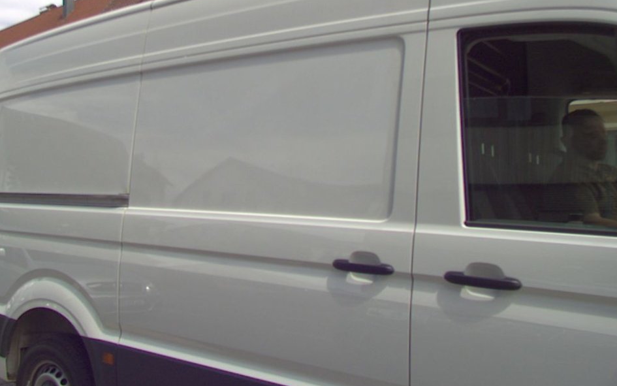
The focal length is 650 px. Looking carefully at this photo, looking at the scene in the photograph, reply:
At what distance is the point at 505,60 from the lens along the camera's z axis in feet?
12.8

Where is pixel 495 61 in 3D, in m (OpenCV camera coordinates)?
(1.06, -0.74, 3.93)

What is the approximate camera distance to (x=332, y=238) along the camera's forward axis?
2.61 metres

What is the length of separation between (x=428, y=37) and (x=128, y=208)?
1.65 m

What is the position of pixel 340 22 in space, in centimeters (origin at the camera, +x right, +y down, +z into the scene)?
(13, -69, 274)

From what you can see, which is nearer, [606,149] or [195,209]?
[606,149]

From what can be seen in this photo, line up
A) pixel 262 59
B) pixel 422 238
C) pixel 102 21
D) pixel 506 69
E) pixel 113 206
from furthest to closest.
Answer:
pixel 506 69, pixel 102 21, pixel 113 206, pixel 262 59, pixel 422 238

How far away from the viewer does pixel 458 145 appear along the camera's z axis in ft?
8.64

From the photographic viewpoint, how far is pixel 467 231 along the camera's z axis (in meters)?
2.36

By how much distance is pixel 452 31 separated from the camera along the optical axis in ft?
8.32

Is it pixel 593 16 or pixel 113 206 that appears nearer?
pixel 593 16

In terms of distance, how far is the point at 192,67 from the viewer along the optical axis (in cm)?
315

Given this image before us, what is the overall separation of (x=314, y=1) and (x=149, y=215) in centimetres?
126

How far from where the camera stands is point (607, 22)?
2.21m

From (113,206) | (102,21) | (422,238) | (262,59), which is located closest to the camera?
(422,238)

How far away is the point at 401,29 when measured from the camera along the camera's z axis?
2.61 metres

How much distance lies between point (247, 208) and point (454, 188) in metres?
0.94

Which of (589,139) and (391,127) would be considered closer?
(589,139)

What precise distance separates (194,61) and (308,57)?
651 millimetres

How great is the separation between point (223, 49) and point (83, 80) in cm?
103

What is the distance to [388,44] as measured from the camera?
260cm

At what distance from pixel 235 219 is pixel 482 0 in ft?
4.27

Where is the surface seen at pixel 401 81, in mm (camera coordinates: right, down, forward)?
(346, -411, 2546)
